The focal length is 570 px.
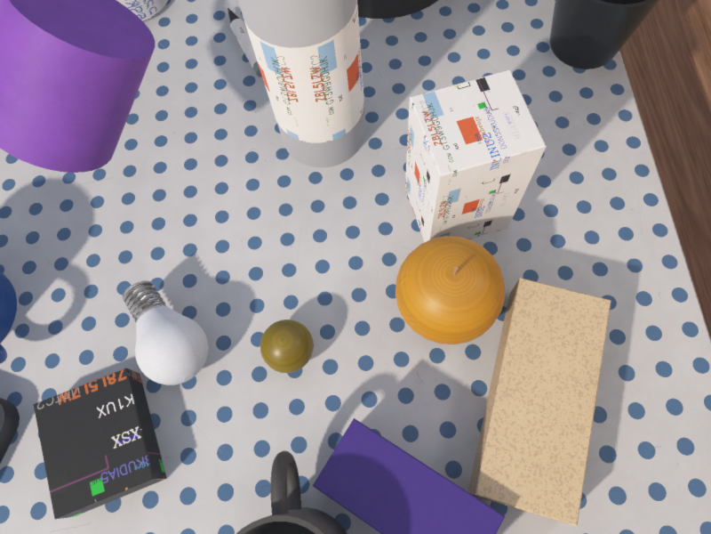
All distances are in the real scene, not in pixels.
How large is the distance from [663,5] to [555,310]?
0.522 metres

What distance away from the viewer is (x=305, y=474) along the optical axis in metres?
0.417

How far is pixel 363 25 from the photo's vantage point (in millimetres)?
555

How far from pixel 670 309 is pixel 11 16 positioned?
0.483 meters

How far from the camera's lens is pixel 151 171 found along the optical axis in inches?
20.17

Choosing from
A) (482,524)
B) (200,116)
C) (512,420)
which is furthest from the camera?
(200,116)

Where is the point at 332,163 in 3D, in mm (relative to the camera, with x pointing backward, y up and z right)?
(-499, 90, -20)

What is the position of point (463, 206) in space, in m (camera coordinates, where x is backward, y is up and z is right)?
(-0.405, 0.043, 0.076)

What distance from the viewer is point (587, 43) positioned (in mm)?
486

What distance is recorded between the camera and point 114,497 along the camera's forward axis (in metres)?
0.408

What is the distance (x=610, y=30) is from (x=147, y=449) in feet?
1.580

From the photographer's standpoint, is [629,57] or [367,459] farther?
[629,57]

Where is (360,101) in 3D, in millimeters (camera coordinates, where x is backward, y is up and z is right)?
(-455, 132, 4)

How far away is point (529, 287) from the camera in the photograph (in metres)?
0.415

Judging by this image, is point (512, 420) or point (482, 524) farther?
point (512, 420)

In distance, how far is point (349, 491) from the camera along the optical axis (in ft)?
1.187

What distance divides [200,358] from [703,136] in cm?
60.4

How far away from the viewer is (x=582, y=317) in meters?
0.405

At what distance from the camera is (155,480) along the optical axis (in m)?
0.407

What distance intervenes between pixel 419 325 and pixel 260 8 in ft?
0.742

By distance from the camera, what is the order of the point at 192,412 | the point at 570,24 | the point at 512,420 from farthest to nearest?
the point at 570,24
the point at 192,412
the point at 512,420

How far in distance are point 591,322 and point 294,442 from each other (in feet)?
0.758

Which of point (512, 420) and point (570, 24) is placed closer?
point (512, 420)
